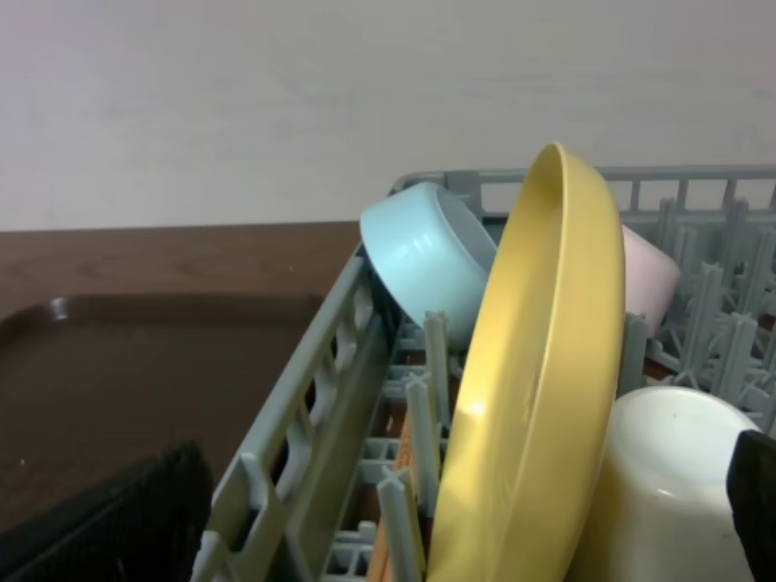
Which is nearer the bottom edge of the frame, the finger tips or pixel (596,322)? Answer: the finger tips
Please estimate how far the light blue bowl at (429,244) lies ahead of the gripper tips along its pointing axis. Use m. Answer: about 0.23 m
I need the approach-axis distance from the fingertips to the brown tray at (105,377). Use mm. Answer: about 255 mm
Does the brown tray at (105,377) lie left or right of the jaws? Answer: left
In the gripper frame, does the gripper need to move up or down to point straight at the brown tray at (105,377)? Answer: down
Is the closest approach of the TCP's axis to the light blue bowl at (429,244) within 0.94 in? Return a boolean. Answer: false
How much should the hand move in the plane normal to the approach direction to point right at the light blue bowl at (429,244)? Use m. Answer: left 0.02 m, down 0.04 m
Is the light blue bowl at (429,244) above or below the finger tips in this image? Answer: above
